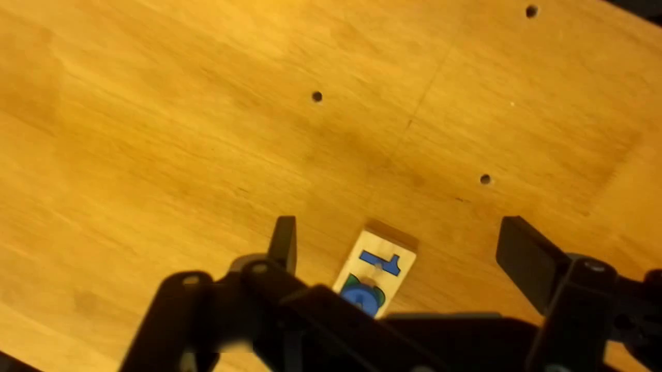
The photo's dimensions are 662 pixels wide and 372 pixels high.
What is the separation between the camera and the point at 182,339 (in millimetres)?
84

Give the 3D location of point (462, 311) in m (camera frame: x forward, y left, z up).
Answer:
(0.355, -0.122, -0.116)

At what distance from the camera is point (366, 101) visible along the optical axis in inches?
12.49

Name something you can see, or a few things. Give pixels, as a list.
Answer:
- blue ring (361, 298)

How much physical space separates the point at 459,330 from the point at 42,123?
434mm

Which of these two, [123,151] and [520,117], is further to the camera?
[123,151]

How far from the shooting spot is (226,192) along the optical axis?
361 mm

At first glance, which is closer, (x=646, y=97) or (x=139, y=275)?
(x=646, y=97)

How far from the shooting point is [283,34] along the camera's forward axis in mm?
315

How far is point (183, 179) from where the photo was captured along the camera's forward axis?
0.365 metres

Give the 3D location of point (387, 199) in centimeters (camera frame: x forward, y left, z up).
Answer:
(33.7, -4.9, -1.1)

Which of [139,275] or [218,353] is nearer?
[218,353]

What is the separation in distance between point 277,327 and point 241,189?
271 mm

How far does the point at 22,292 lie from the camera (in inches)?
17.25

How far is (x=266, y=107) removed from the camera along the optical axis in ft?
1.092

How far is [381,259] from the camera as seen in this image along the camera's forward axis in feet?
1.141

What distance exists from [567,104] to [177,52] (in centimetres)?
32.5

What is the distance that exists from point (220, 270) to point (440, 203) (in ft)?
0.746
